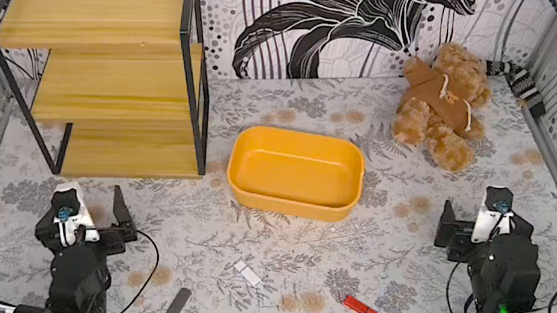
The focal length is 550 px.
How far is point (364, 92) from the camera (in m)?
1.22
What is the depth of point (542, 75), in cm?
123.0
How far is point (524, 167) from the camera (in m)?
1.09
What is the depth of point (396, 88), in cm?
122.8
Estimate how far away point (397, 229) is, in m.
1.00
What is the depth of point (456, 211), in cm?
102.3
